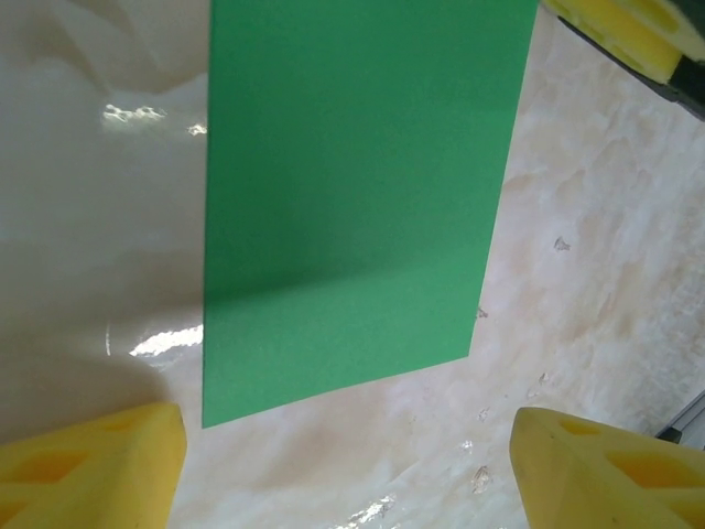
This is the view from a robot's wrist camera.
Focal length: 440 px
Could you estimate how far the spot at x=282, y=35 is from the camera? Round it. Maybe 9 cm.
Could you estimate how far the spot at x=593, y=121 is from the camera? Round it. Maybe 16 cm.
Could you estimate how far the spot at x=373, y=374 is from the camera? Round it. Maybe 14 cm.
